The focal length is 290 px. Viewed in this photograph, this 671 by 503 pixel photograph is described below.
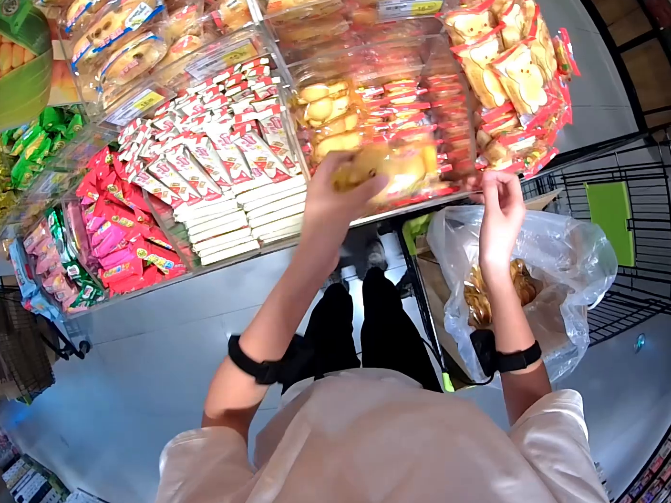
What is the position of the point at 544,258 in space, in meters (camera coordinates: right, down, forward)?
(0.412, 0.011, 0.474)

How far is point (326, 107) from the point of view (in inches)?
15.77

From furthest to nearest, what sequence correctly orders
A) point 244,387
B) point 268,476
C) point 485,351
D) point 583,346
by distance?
point 583,346, point 485,351, point 244,387, point 268,476

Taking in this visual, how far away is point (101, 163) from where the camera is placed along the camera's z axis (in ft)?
1.038

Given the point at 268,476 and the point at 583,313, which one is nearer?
the point at 268,476

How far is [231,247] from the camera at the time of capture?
17.98 inches

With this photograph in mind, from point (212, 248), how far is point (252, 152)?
0.198 m

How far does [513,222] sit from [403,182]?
133mm

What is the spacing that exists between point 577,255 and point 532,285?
0.952 ft

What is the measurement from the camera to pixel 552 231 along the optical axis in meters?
0.460

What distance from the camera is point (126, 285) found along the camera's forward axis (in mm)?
459

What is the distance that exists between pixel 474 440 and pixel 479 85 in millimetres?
349

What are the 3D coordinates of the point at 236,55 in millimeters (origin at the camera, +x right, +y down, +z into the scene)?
(-112, -218, 258)

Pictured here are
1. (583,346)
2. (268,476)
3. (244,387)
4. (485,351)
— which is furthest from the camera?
(583,346)

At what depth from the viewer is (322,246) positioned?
0.922ft

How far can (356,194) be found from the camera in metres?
0.280

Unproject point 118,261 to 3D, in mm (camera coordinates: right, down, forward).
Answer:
(-407, 14, 439)

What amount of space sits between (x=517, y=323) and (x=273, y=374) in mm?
288

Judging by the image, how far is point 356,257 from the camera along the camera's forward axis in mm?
1328

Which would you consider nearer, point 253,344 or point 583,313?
point 253,344

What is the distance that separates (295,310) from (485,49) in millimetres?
342

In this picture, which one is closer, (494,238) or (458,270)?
(494,238)

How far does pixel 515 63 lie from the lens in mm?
211
